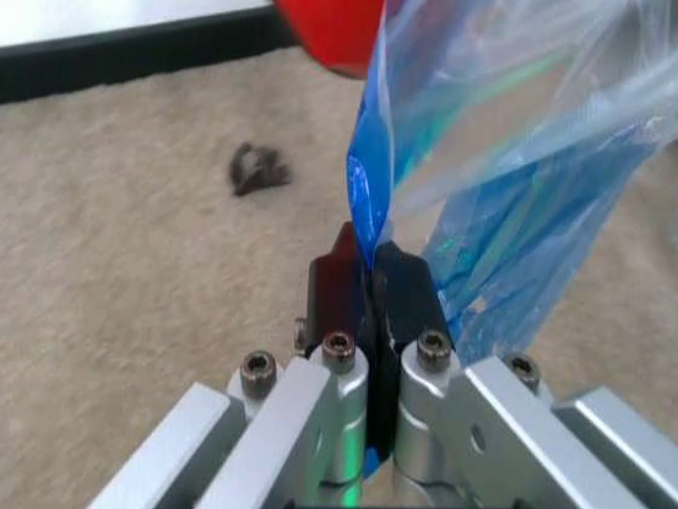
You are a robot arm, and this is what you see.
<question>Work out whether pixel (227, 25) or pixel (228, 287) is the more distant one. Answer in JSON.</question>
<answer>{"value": "pixel (227, 25)"}</answer>
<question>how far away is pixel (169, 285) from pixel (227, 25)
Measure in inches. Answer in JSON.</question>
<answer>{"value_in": 9.9}</answer>
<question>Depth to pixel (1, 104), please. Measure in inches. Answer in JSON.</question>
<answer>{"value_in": 16.1}</answer>
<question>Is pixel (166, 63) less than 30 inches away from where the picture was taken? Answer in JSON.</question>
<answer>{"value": true}</answer>
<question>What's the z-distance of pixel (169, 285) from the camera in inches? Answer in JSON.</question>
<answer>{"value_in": 15.0}</answer>
